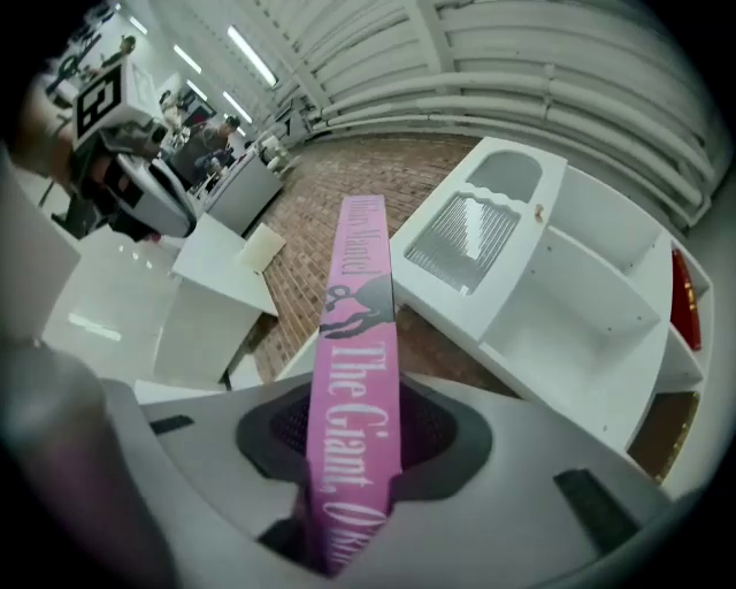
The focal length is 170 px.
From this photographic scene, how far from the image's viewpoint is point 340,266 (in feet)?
0.320

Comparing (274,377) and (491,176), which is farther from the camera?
(274,377)

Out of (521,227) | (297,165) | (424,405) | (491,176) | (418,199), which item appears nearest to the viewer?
(424,405)

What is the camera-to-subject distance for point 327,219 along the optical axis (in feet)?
3.786

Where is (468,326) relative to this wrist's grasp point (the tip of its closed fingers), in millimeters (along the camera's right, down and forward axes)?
(188, 12, 178)

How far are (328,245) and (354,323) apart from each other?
102.7 centimetres

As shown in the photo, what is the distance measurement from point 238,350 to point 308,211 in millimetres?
1206

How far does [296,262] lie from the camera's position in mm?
1126

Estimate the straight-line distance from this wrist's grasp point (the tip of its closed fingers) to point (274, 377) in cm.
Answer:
102.8

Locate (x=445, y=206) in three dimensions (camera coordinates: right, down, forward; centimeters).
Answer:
(20.0, -21.6, 40.2)

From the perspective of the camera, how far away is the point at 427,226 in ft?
1.321

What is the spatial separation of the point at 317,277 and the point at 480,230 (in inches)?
32.67

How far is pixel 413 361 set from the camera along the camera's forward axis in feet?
1.908

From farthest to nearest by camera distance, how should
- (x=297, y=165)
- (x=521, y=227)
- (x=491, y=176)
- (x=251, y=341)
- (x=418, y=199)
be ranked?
(x=297, y=165), (x=251, y=341), (x=418, y=199), (x=491, y=176), (x=521, y=227)

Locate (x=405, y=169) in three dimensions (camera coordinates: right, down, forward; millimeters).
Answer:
(245, -792, 996)

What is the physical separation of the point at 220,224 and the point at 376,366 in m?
1.866

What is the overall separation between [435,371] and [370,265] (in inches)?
22.55

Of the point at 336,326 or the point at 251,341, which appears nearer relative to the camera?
the point at 336,326

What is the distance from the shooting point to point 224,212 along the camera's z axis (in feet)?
5.076

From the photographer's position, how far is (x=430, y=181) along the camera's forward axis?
864 mm

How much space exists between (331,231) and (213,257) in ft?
2.484

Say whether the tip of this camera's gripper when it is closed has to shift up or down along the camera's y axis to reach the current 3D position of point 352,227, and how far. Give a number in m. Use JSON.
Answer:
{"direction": "up", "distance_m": 0.094}

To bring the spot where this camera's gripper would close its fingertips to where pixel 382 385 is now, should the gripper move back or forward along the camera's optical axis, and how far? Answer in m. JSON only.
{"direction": "back", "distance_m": 0.041}

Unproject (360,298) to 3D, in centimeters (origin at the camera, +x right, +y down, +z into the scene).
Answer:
(-0.4, 0.4, 8.7)

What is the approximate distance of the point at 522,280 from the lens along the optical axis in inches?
12.82

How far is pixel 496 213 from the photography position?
336mm
